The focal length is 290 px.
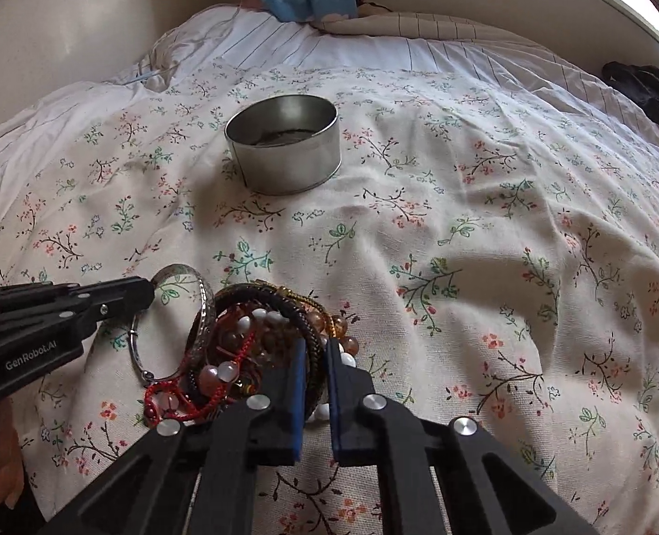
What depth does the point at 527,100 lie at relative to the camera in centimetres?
35.7

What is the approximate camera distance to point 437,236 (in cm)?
18.8

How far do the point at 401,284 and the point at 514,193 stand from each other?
0.118 m

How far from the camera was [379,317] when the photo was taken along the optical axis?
15.4 centimetres

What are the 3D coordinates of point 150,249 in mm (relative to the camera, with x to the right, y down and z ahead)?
(-131, -14, 184)

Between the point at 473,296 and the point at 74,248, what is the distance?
33.5 centimetres

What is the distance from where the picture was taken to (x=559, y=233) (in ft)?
0.488

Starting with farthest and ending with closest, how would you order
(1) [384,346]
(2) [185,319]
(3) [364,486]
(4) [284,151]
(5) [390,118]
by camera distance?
(5) [390,118] → (4) [284,151] → (2) [185,319] → (1) [384,346] → (3) [364,486]

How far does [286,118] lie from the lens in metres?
0.263

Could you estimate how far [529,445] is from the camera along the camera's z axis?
88 millimetres

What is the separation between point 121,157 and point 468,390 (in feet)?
1.475

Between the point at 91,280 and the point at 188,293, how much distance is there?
0.108 meters

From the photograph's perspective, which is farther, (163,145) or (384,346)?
(163,145)

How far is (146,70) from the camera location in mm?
524

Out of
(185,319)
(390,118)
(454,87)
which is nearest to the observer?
(185,319)

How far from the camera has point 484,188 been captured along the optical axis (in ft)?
0.667

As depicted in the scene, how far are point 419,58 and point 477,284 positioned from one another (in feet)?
1.915

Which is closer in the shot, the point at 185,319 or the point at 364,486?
the point at 364,486

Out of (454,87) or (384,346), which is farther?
(454,87)

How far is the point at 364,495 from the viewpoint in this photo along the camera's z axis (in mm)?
89

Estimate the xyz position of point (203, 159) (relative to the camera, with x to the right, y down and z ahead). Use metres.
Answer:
(-0.127, -0.112, 0.262)

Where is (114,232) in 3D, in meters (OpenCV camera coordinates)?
(-0.210, -0.037, 0.226)

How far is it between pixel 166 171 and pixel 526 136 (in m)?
0.385
